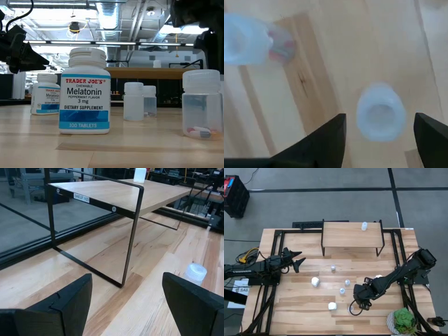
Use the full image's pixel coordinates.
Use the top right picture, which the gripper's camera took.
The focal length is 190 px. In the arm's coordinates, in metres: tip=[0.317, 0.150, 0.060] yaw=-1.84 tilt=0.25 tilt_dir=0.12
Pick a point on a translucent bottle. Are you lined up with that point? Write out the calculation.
Translucent bottle: pixel (378, 113)
Spot straight below the gripper: (382, 117)
Gap right in the picture ~ -0.002 m
Gap up in the picture ~ 0.003 m
Picture right, in the arm's axes = (cos(yaw), sin(yaw)) = (cos(-1.84), sin(-1.84)) = (-0.266, -0.964)
Picture up, in the arm's axes = (-sin(yaw), cos(yaw)) = (0.964, -0.266)
Move = gap right * picture right + gap up * picture up = -0.002 * (-0.266, -0.964) + 0.003 * (0.964, -0.266) = (0.003, 0.001) m
Goal = tip + move = (0.317, 0.150) + (0.003, 0.001) = (0.320, 0.151) m
Length of the move = sqrt(0.003**2 + 0.001**2) = 0.003 m
Lined up (within 0.02 m)? 0.003 < 0.02, so yes
